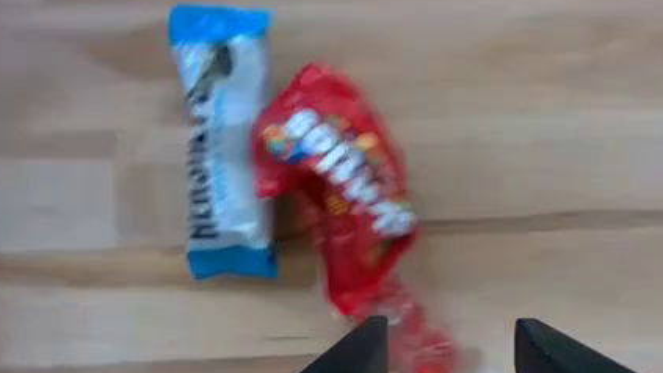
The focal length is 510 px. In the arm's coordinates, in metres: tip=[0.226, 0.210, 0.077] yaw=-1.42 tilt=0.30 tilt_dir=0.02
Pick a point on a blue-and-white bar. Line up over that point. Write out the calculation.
Blue-and-white bar: pixel (228, 141)
Spot straight below the gripper: (425, 290)
Gap right in the image ~ -0.066 m
Gap up in the image ~ 0.052 m
Image right, in the arm's axes = (cos(yaw), sin(yaw)) = (cos(-1.42), sin(-1.42)) = (0.150, -0.989)
Image up, in the arm's axes = (-sin(yaw), cos(yaw)) = (0.989, 0.150)
Move = gap right * image right + gap up * image up = -0.066 * (0.150, -0.989) + 0.052 * (0.989, 0.150) = (0.042, 0.073) m
Goal = tip + move = (0.226, 0.210) + (0.042, 0.073) = (0.268, 0.283) m
Distance to move = sqrt(0.042**2 + 0.073**2) = 0.084 m
Lined up already (within 0.02 m)? 0.084 >= 0.02, so no
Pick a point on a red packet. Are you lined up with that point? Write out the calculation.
Red packet: pixel (340, 184)
Spot straight below the gripper: (425, 290)
Gap right in the image ~ -0.029 m
Gap up in the image ~ 0.038 m
Image right, in the arm's axes = (cos(yaw), sin(yaw)) = (cos(-1.42), sin(-1.42)) = (0.150, -0.989)
Image up, in the arm's axes = (-sin(yaw), cos(yaw)) = (0.989, 0.150)
Move = gap right * image right + gap up * image up = -0.029 * (0.150, -0.989) + 0.038 * (0.989, 0.150) = (0.033, 0.034) m
Goal = tip + move = (0.226, 0.210) + (0.033, 0.034) = (0.259, 0.244) m
Distance to move = sqrt(0.033**2 + 0.034**2) = 0.047 m
Lined up (within 0.02 m)? 0.047 >= 0.02, so no
